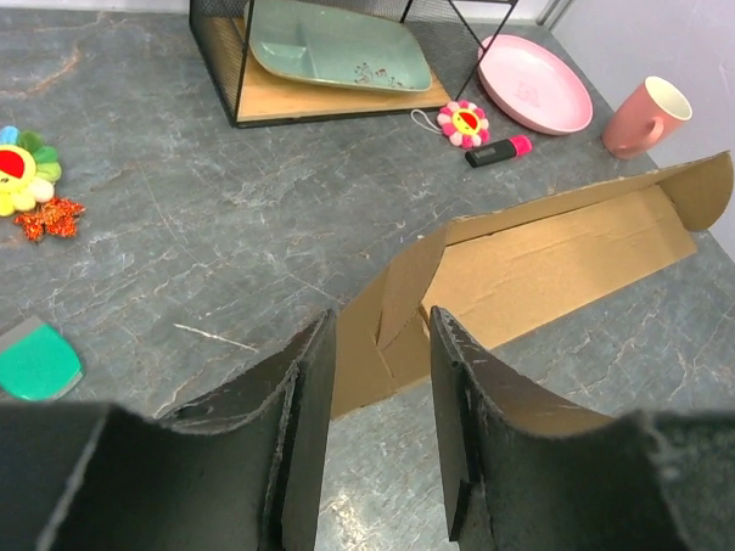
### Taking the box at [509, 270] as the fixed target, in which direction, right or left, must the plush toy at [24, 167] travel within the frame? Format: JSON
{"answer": "right"}

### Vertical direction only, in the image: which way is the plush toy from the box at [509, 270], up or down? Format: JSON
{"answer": "up"}

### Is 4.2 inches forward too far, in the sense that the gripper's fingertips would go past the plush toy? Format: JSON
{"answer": false}

